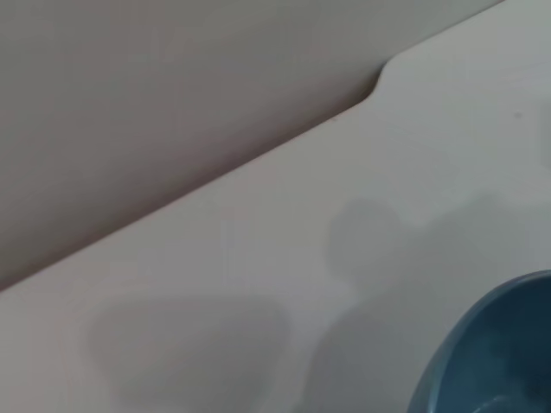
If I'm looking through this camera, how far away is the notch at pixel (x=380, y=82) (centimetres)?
About 41.1 centimetres.
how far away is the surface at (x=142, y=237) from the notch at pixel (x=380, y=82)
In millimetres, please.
About 219 millimetres.
